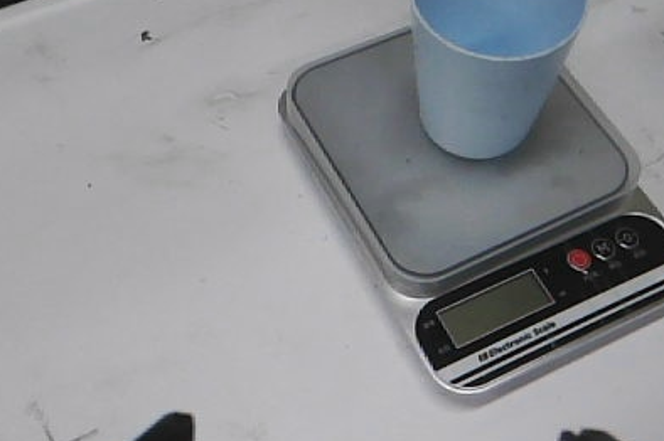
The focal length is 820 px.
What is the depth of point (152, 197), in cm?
44.0
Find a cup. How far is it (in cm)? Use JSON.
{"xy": [499, 0], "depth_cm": 38.7}
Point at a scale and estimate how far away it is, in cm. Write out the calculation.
Position in the image: (518, 260)
Opposite edges: (365, 255), (607, 121)
Apparent size = sqrt((607 - 365)**2 + (255 - 121)**2) = 277 px
Physical size ~ 14.6 cm
Depth = focal length * physical size / apparent size = 820 * 14.6 / 277 = 43.2 cm
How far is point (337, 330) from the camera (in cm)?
40.7
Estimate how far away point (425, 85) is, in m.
0.378
